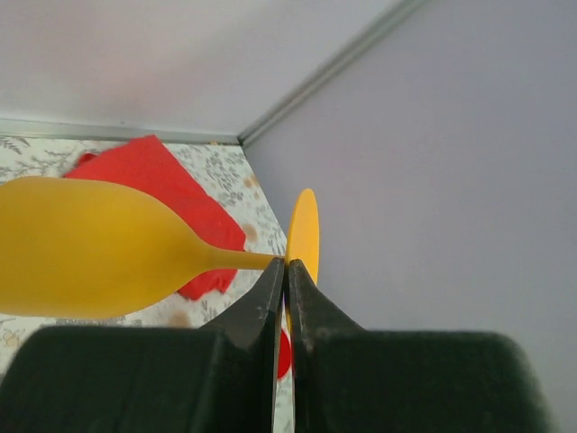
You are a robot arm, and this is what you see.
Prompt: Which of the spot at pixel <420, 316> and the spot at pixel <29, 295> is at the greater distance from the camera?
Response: spot at pixel <420, 316>

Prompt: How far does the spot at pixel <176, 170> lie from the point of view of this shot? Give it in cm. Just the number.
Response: 65

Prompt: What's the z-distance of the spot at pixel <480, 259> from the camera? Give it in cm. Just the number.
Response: 71

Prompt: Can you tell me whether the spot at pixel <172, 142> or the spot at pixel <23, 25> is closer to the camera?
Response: spot at pixel <23, 25>

